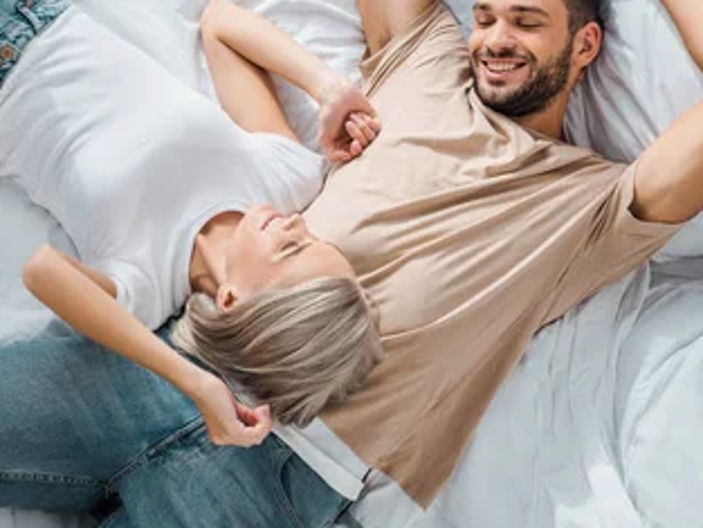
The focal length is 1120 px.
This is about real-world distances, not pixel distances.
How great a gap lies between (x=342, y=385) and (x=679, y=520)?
49 centimetres

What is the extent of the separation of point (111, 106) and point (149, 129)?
0.08 metres

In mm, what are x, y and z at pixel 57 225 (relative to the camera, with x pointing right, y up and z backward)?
(-474, 62, -1798)

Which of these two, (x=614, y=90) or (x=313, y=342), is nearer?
(x=313, y=342)

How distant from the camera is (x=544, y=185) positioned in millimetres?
1742

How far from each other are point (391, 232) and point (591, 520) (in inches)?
19.5

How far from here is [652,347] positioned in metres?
1.71

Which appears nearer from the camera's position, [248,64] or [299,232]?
[299,232]

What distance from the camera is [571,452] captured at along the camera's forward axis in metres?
1.66

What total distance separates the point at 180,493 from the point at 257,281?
323mm

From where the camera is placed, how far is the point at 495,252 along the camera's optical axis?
1.67 metres

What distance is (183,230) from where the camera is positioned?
1.69 metres

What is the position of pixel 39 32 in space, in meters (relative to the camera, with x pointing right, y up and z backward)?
(-0.50, 0.37, -1.76)

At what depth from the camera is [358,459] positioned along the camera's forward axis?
1.61 meters

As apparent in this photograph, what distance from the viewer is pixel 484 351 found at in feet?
5.42

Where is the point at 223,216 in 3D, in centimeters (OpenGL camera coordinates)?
(-20, 7, -172)

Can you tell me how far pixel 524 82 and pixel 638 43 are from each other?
0.20m

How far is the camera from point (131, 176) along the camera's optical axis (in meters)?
1.69

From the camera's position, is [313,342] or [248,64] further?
[248,64]

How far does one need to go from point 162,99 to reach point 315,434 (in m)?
0.57

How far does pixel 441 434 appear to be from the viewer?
5.39 ft
